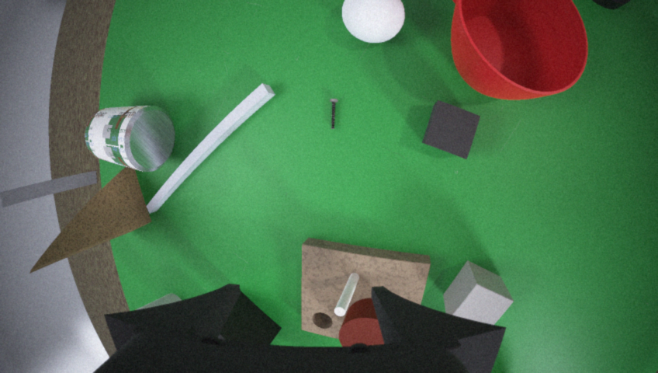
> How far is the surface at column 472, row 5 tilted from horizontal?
82°.
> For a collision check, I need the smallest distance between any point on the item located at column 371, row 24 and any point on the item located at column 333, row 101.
0.048 m.
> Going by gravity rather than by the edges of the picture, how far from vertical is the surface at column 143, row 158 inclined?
0°.
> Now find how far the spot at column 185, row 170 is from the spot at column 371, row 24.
0.212 m.
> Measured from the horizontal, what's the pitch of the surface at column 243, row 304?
90°.
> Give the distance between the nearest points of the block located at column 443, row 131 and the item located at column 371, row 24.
0.053 m.
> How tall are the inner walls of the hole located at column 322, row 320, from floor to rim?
0.014 m.
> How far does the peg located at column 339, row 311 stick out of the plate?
0.046 m.
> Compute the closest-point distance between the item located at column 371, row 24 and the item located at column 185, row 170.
0.078 m.
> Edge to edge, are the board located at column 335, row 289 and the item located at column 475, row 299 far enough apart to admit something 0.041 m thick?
No.
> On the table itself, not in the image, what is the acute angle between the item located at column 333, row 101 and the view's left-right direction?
88°.
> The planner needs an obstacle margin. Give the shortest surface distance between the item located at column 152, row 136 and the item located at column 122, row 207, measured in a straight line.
0.014 m.
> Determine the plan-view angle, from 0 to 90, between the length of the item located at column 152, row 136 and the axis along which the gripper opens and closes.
7°.
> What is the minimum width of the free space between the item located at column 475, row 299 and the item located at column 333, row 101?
0.147 m.
